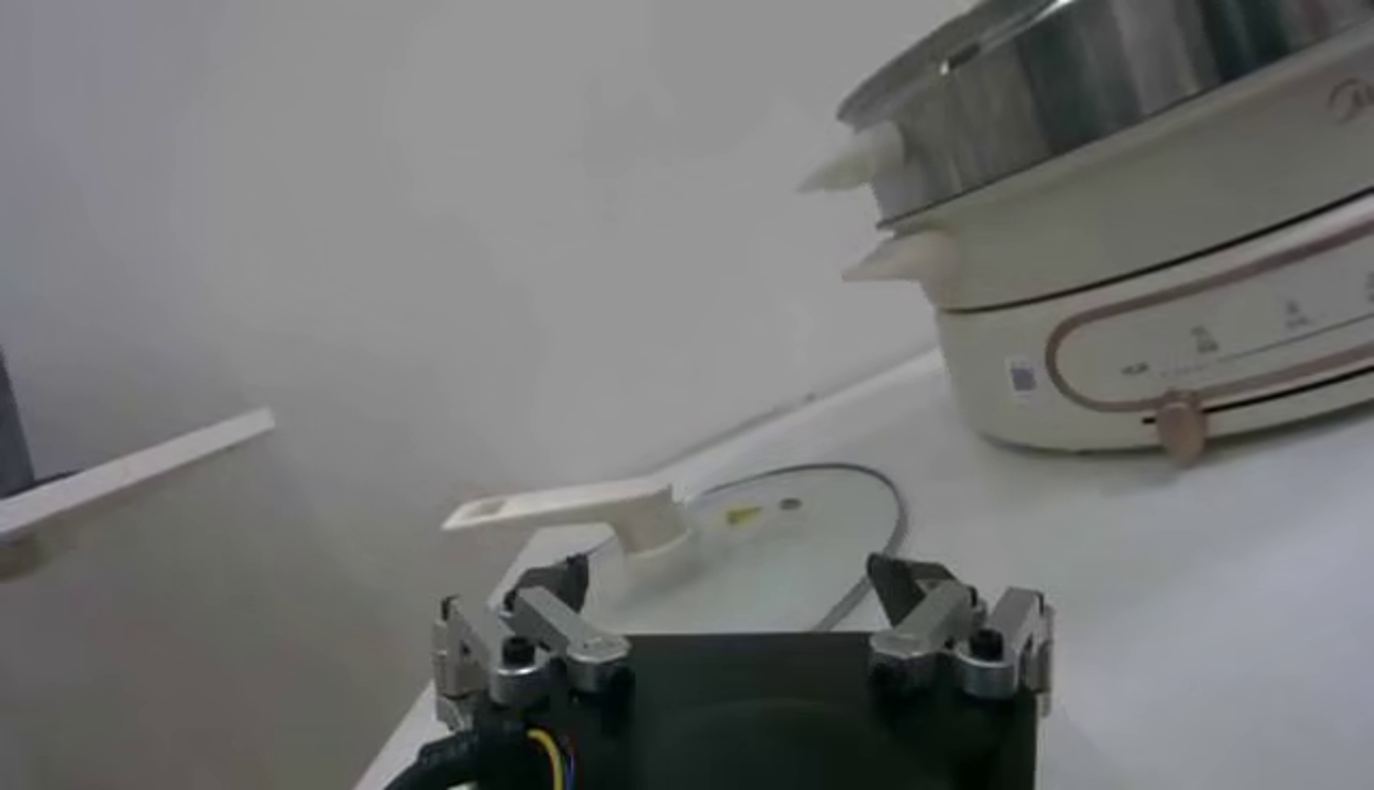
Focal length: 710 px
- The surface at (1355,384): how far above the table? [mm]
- Its height is 23 millimetres.
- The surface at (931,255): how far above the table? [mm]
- It's 125 millimetres up.
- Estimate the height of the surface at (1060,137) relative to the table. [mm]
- It's 156 millimetres up.
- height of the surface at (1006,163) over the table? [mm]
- Its height is 154 millimetres.
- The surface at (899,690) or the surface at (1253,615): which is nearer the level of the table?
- It's the surface at (1253,615).
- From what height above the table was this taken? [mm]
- It's 169 millimetres up.
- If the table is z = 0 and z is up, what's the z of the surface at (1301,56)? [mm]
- It's 149 millimetres up.
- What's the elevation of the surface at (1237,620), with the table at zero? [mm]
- Its height is 0 millimetres.
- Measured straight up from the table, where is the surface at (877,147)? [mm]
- Its height is 187 millimetres.
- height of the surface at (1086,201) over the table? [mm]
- It's 127 millimetres up.
